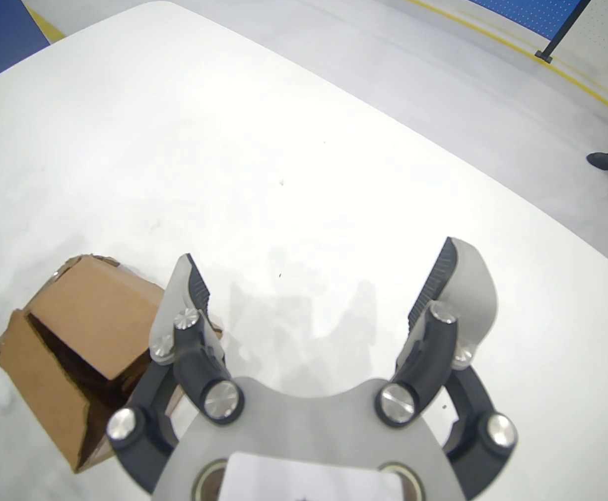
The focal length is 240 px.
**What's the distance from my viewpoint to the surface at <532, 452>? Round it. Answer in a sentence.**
The photo places the surface at <532, 452> at a depth of 0.18 m.

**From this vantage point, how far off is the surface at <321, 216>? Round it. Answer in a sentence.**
The camera depth at the surface at <321, 216> is 0.25 m.

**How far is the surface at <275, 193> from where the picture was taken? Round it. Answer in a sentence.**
The camera depth at the surface at <275, 193> is 0.26 m.

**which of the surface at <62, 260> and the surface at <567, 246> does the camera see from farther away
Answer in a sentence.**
Of the surface at <62, 260> and the surface at <567, 246>, the more remote from the camera is the surface at <567, 246>.

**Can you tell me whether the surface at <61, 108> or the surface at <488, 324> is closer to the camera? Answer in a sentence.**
Out of the surface at <61, 108> and the surface at <488, 324>, closest to the camera is the surface at <488, 324>.

